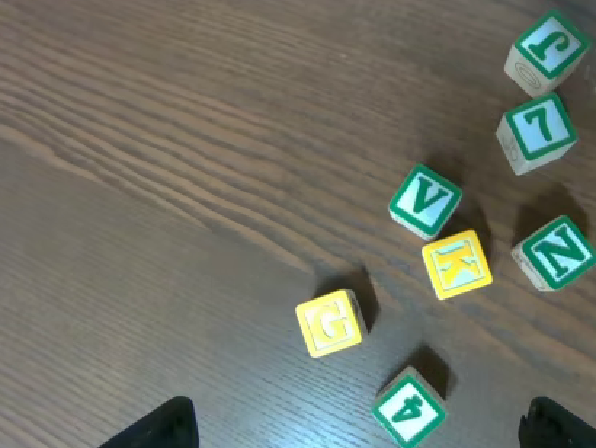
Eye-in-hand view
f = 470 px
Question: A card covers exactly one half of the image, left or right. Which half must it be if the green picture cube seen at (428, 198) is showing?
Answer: Left.

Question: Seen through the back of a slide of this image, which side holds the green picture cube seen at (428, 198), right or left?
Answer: Left.

